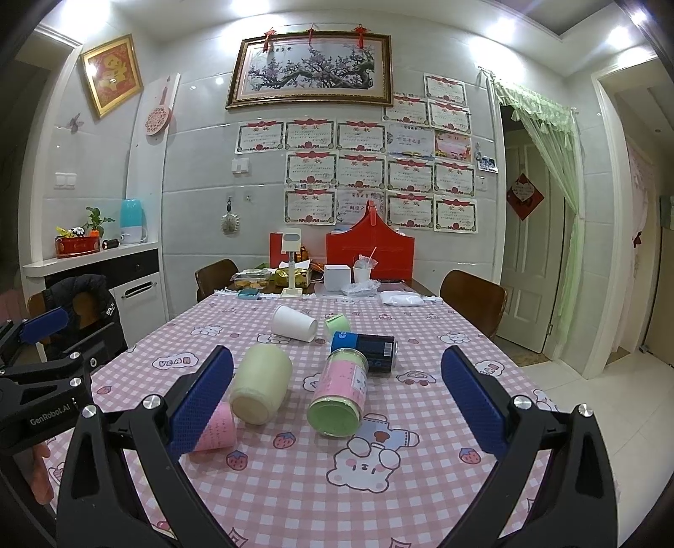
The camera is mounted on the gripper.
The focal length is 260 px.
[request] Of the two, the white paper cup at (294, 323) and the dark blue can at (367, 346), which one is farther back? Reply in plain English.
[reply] Looks like the white paper cup.
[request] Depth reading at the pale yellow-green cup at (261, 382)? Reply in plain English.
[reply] That's 0.30 m.
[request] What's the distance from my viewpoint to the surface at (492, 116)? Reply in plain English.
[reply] Around 1.22 m.
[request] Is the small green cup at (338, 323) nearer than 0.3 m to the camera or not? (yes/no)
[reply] no
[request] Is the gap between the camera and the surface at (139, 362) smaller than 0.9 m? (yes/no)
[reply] yes
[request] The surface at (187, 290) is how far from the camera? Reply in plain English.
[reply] 1.45 m, roughly.
